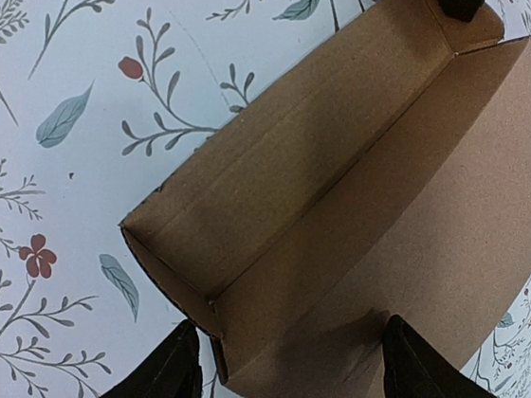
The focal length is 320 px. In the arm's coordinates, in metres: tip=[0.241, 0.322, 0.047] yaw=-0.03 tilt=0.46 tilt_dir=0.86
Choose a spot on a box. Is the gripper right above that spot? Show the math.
Box: at (397, 177)
Where the gripper would land: (290, 335)
Gap right in the image ~ 0.041 m
Gap up in the image ~ 0.048 m
Image right, in the arm's axes = (cos(yaw), sin(yaw)) = (cos(-0.03), sin(-0.03)) = (1.000, -0.030)
Image up, in the arm's axes = (-sin(yaw), cos(yaw)) = (0.030, 1.000)
Move = gap right * image right + gap up * image up = 0.041 * (1.000, -0.030) + 0.048 * (0.030, 1.000) = (0.042, 0.047) m
Goal = tip + move = (0.241, 0.322) + (0.042, 0.047) = (0.283, 0.369) m
Distance to move = sqrt(0.042**2 + 0.047**2) = 0.063 m
Lined up (within 0.02 m)? 0.063 >= 0.02, so no
